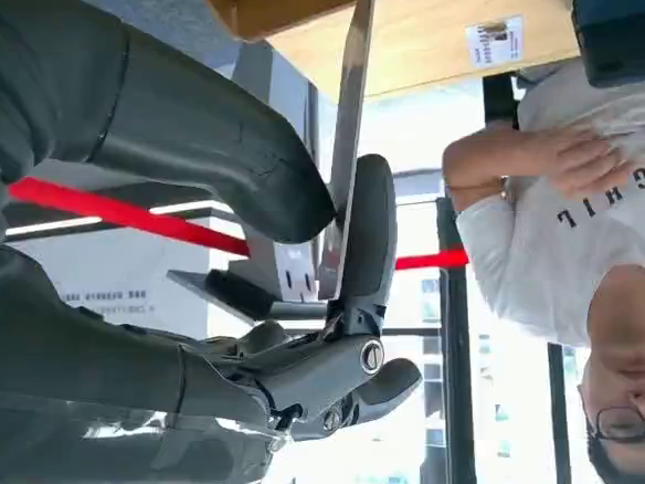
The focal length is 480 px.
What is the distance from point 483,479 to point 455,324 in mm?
976

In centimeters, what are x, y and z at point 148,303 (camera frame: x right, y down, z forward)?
(-111.0, 39.3, 308.1)

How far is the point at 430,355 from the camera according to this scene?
10.817 feet

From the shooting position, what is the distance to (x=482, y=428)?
3015mm

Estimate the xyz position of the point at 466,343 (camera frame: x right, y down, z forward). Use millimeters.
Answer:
(955, 669, 3120)

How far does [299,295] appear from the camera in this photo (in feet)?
4.22

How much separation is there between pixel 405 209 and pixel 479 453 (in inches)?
68.97

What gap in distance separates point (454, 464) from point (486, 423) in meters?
0.33

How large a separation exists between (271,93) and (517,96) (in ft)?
2.29

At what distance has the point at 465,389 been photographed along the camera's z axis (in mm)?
3050

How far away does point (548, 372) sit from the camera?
293.9cm

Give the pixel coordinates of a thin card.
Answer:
[345, 147]

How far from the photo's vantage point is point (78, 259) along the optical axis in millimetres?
3405

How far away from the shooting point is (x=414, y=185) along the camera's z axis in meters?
3.32

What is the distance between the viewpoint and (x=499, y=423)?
298.5 cm
